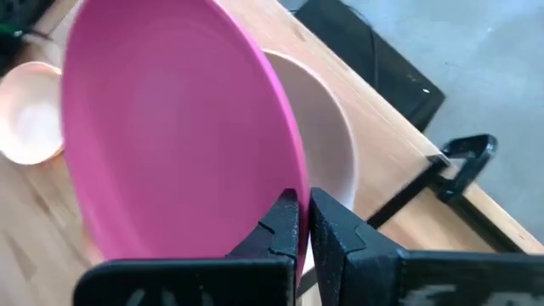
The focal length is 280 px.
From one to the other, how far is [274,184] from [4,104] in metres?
0.657

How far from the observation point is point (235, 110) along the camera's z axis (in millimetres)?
136

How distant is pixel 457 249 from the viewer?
0.356 meters

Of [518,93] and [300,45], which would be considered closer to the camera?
[300,45]

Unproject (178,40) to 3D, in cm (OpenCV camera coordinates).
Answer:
(-5.2, -6.0, 14.4)

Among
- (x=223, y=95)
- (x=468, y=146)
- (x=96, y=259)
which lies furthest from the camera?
(x=96, y=259)

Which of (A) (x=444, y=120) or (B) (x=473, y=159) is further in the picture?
(A) (x=444, y=120)

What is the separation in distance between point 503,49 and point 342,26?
0.805 metres

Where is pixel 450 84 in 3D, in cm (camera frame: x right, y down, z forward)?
(71.4, -28.5, 112.6)

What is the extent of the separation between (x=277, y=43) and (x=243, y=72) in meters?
0.159

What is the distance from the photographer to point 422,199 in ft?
1.206

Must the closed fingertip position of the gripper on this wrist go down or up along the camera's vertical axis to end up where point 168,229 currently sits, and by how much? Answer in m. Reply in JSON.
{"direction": "down", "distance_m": 0.031}

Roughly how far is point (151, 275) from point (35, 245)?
0.658 m

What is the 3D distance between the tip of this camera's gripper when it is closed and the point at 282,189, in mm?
14

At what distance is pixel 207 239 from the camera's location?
0.530 ft

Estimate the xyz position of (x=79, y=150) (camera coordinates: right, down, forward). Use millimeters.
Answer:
(-142, -3, 196)

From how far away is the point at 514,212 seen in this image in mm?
1054

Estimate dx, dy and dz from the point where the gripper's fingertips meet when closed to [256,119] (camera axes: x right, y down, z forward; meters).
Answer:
(-0.020, -0.034, 0.018)

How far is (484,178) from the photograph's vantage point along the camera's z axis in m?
1.083

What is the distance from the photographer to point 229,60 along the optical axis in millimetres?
129

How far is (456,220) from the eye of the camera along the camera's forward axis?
358mm

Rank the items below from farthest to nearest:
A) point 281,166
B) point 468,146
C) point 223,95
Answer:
point 468,146 → point 223,95 → point 281,166

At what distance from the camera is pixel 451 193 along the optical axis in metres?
0.333

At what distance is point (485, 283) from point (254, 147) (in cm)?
10.5

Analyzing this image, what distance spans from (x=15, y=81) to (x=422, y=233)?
74.1 centimetres

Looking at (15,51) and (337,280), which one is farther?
(15,51)

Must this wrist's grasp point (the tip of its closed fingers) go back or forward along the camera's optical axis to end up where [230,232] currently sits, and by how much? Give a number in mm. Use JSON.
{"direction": "forward", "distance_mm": 42}
